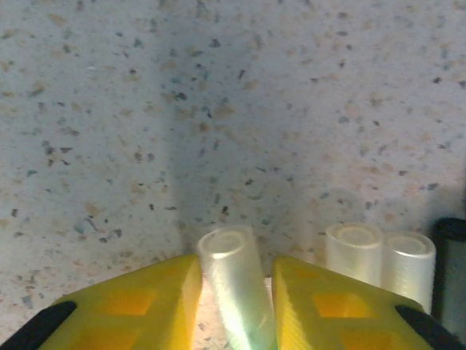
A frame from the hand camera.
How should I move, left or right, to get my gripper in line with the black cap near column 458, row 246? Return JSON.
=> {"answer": "right"}
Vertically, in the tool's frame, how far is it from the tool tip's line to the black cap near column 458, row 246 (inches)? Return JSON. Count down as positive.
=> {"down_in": -0.4}
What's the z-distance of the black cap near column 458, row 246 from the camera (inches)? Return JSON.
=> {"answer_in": 3.5}
